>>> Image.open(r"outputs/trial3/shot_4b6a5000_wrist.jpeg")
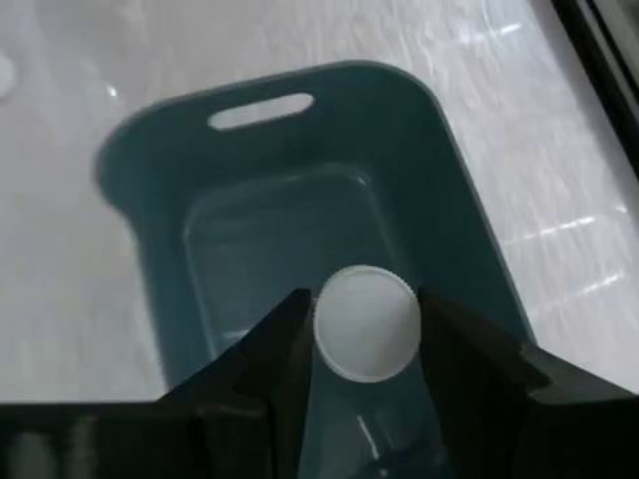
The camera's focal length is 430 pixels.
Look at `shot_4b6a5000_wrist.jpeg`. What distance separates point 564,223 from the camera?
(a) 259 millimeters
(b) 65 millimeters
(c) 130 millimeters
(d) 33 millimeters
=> a
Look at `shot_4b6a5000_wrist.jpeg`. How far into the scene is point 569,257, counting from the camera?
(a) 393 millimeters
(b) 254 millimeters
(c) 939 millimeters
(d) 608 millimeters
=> b
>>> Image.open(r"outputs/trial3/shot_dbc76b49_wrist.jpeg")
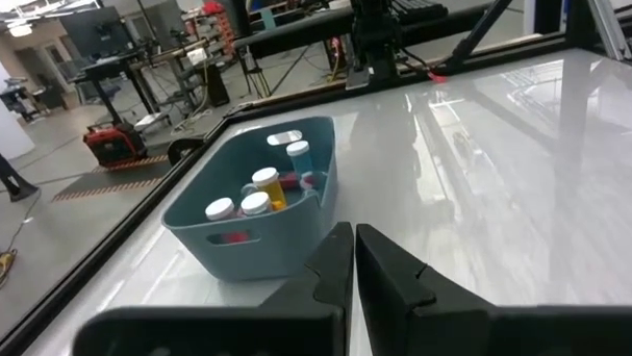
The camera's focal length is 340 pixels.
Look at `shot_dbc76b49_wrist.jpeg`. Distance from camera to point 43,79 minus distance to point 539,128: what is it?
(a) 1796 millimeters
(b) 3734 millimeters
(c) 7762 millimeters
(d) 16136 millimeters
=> b
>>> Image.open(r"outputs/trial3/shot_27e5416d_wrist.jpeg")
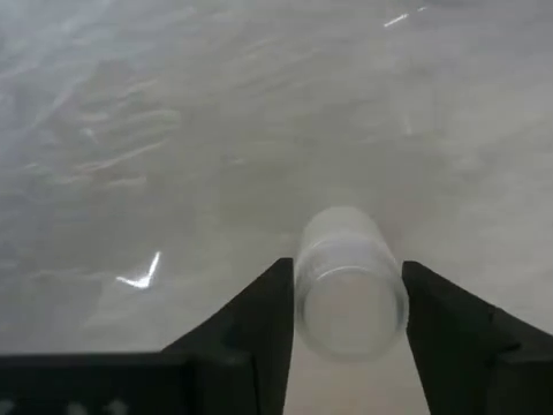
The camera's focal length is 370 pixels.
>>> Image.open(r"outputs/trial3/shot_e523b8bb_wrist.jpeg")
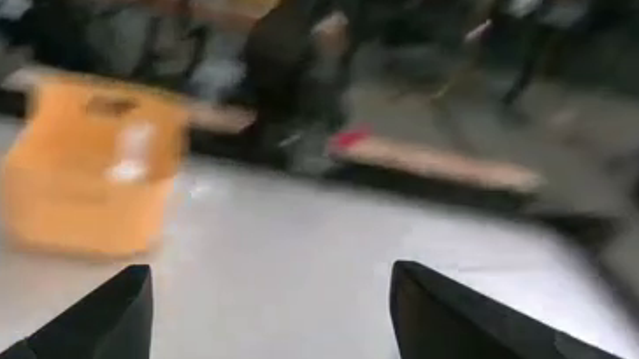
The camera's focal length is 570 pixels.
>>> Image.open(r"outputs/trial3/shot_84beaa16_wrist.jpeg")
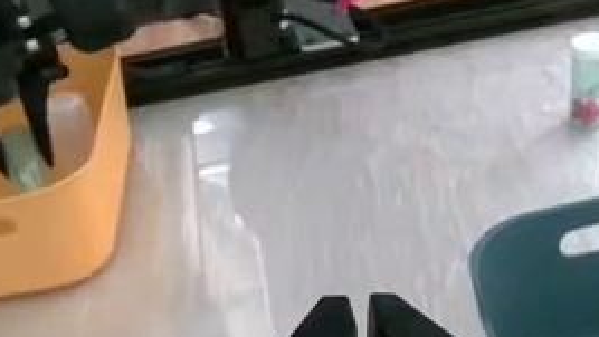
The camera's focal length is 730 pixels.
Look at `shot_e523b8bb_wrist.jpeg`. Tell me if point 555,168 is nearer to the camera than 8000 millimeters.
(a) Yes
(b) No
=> a
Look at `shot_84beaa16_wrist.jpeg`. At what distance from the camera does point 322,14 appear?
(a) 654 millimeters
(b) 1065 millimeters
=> a
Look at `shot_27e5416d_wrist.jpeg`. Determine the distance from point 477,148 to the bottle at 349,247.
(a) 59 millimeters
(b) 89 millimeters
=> b
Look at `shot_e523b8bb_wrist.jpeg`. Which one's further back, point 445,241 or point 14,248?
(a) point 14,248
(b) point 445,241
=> b
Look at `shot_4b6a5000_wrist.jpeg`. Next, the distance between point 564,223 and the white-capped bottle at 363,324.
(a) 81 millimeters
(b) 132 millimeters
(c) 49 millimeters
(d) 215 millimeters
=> d
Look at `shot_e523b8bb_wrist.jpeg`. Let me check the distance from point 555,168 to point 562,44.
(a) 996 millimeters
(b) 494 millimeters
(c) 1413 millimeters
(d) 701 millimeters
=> c
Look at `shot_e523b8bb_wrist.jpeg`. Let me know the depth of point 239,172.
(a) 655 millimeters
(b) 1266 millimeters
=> a
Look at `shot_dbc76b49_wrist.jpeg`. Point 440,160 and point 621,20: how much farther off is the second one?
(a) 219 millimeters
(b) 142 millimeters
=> b
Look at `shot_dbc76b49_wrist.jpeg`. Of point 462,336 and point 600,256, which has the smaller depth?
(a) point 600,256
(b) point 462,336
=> b
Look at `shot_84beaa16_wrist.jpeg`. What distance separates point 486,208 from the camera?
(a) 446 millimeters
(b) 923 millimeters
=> a
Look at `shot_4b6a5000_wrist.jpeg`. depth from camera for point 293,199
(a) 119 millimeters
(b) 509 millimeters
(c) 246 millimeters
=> c
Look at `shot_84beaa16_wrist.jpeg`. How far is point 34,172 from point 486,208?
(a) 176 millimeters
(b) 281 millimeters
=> b
